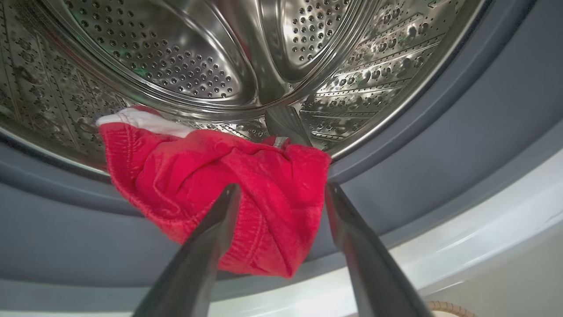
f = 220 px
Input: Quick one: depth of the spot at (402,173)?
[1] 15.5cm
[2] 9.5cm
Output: 1
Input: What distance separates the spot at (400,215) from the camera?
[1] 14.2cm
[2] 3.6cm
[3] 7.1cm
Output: 1
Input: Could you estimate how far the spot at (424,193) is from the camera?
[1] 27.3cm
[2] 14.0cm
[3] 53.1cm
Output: 2
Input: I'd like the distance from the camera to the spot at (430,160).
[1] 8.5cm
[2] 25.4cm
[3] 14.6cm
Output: 3
